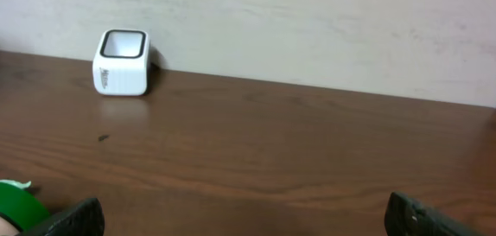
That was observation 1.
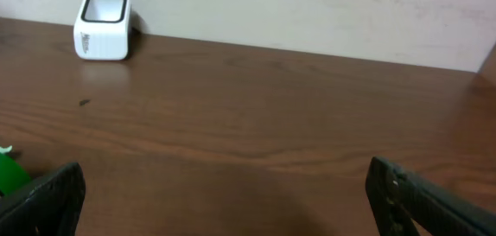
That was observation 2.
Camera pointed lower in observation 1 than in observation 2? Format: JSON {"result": "no"}
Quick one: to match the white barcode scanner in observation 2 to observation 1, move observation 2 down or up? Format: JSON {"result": "down"}
